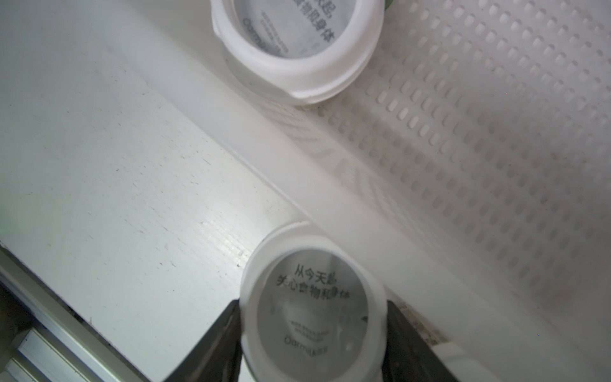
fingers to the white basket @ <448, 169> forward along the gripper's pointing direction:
8.7 centimetres
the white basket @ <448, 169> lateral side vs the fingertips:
right
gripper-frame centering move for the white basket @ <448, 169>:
right 10.4 centimetres, up 2.9 centimetres
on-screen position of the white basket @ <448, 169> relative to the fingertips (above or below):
above
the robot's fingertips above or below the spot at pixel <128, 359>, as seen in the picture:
above
